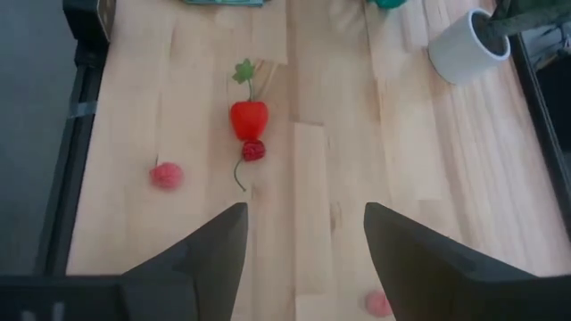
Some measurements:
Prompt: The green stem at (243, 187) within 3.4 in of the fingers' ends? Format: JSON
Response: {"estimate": false}

